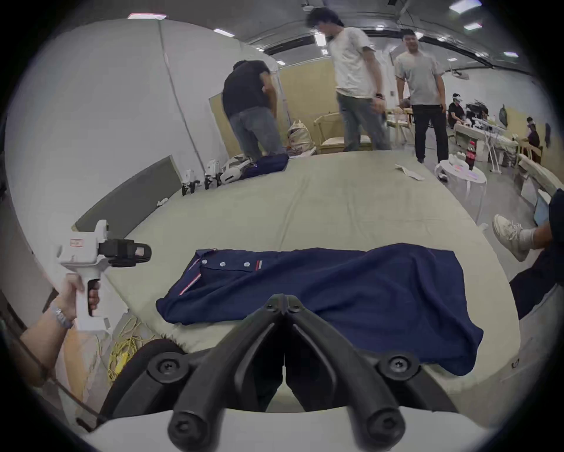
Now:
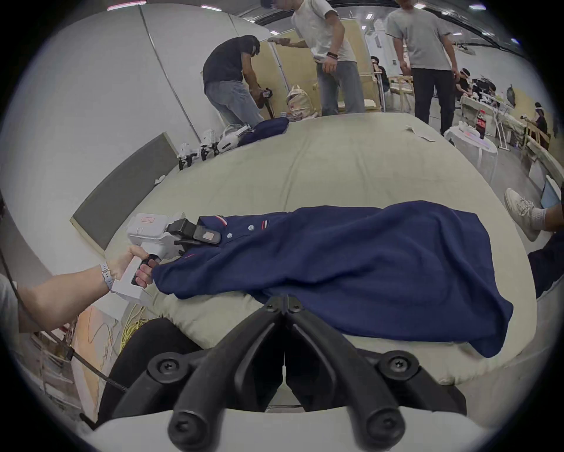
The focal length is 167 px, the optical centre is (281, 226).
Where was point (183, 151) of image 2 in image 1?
[187, 177]
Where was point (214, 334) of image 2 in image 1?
hidden
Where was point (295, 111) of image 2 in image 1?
[295, 145]
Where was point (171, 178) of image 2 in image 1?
[173, 202]
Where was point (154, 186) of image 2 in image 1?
[156, 208]
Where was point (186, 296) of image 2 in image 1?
[189, 322]
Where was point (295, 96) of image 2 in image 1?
[296, 131]
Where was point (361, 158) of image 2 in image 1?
[352, 200]
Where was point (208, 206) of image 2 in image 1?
[208, 238]
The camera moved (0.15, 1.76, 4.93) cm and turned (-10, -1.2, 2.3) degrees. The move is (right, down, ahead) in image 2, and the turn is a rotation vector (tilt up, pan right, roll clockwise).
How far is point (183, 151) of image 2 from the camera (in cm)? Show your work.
In image 1: (187, 177)
Lens distortion: too large to triangulate
Depth ≈ 108.1 cm
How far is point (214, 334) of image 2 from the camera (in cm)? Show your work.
In image 1: hidden, so can't triangulate
Depth ≈ 21.7 cm
